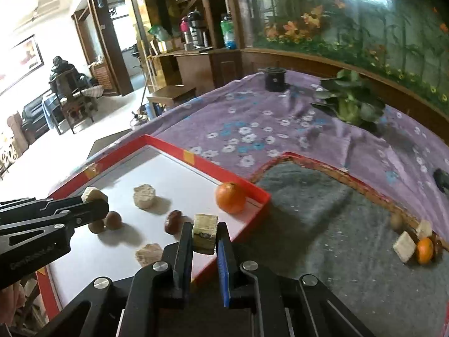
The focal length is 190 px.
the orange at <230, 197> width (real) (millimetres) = 32
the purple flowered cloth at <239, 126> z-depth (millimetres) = 361
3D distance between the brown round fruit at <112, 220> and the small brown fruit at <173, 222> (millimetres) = 74
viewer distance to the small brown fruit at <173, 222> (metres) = 0.199
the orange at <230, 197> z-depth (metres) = 0.196
